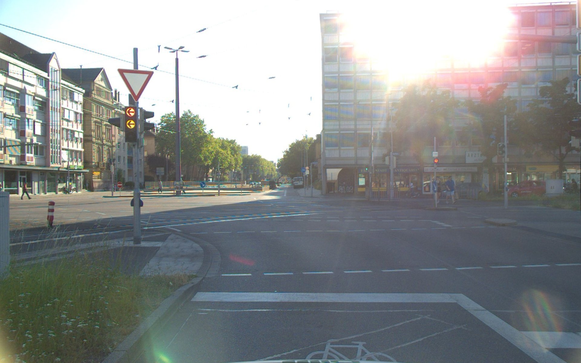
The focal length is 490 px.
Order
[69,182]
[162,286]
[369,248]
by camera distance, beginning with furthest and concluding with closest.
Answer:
[69,182] > [369,248] > [162,286]

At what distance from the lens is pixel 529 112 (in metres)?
46.7

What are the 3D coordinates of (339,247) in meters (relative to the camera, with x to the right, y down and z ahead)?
(1.02, 1.53, 11.33)

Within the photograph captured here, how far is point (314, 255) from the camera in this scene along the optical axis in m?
10.00

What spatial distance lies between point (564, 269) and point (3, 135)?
63.7m

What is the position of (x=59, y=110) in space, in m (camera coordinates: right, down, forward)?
(-34.87, -9.58, 72.19)

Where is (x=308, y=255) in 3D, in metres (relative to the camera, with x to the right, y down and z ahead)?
(0.27, 1.51, 10.09)

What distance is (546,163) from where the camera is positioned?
5220cm

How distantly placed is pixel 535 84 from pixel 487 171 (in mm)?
10369

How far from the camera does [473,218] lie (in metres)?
18.9

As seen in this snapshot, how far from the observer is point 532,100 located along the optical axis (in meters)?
49.3

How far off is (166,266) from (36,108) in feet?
232

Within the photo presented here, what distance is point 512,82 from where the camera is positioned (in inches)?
2126

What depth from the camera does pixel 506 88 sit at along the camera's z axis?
53.9 meters

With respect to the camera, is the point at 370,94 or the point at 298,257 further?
the point at 370,94

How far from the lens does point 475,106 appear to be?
4820 cm

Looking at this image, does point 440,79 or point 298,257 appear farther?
point 440,79

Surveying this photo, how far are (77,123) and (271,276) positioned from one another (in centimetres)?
8042

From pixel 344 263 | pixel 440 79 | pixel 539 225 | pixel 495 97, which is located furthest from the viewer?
pixel 440 79

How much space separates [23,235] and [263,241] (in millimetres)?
6752

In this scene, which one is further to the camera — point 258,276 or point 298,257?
point 298,257

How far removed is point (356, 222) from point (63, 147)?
222 feet

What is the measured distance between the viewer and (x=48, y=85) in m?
69.4
